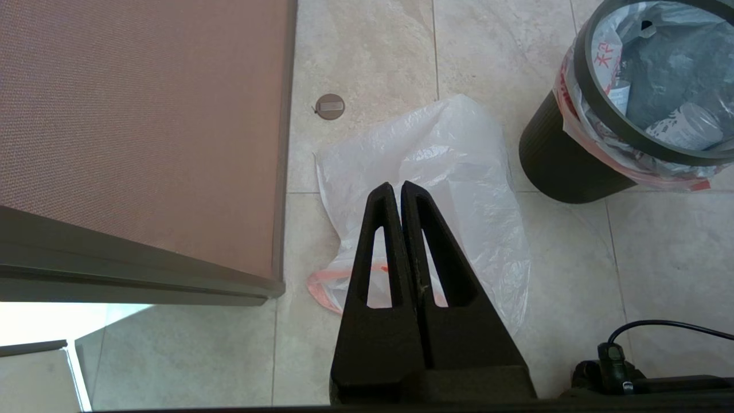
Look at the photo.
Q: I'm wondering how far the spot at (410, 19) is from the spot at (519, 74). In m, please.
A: About 0.268 m.
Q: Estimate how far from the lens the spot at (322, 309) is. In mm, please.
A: Estimated at 656 mm.
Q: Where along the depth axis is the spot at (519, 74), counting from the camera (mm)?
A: 804 mm or so.
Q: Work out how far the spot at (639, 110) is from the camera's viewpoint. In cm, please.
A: About 58.0 cm from the camera.
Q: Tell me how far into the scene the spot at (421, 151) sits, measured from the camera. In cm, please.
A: I'd estimate 58.4 cm.
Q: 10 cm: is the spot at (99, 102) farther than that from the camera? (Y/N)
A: Y.
